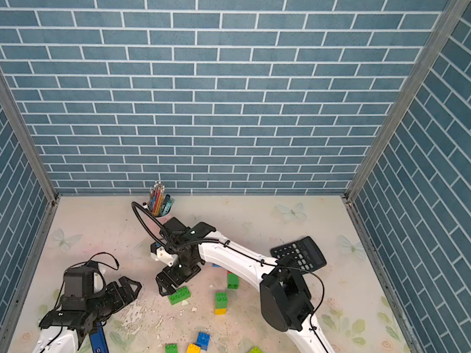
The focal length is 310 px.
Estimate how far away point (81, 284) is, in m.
0.661
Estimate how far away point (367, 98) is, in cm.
96.6
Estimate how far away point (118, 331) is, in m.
0.890
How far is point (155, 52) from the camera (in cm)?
86.1
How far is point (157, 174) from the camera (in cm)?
119.9
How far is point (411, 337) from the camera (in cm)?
93.6
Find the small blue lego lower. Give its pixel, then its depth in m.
(203, 339), 0.838 m
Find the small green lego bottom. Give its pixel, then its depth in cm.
(171, 349), 83.8 cm
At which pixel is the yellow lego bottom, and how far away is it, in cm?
(192, 352), 83.7 cm
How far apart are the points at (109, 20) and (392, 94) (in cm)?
84.7
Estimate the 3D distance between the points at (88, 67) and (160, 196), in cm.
42.4
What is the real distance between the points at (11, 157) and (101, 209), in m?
0.340
